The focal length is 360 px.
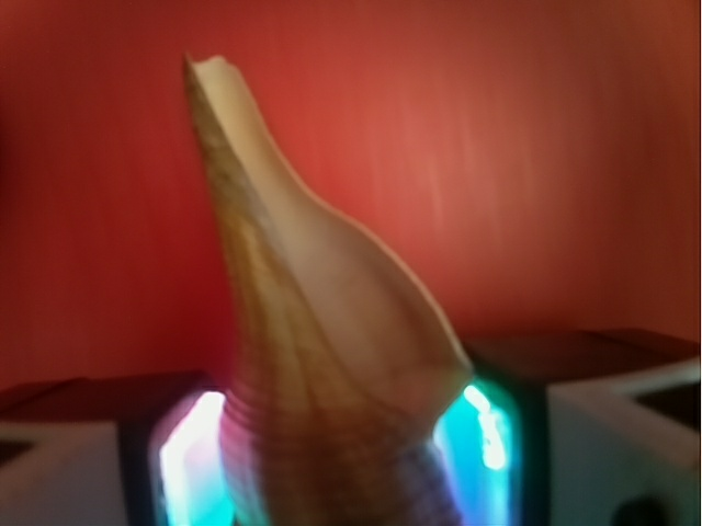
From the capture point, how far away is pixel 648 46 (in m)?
0.069

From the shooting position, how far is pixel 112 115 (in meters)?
0.073

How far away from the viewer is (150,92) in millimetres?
72

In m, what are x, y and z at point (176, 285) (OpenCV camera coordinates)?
(-0.033, 0.004, 0.076)

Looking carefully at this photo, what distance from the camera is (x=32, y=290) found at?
0.077 meters

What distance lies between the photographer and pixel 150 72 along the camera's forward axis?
72mm

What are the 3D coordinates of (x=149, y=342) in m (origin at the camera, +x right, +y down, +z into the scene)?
(-0.040, 0.016, 0.077)

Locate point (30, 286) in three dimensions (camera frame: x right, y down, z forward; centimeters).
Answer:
(-6.8, 0.4, 7.7)

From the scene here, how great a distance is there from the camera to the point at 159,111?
72 millimetres

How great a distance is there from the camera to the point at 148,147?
7.3cm

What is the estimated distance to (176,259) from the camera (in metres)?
0.076

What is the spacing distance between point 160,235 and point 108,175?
1.7 centimetres

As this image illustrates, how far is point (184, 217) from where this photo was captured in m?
0.074
